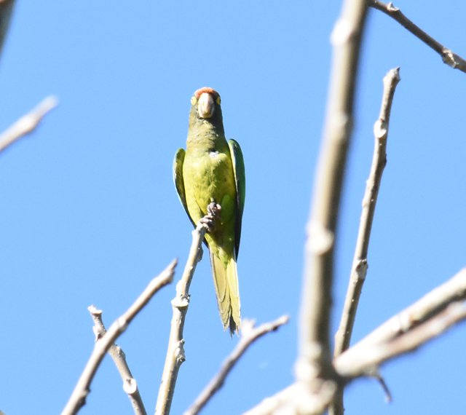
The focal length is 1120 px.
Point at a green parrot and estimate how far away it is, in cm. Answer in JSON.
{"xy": [217, 188], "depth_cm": 103.6}
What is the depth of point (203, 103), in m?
1.120
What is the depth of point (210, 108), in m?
1.115
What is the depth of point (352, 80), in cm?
46.1
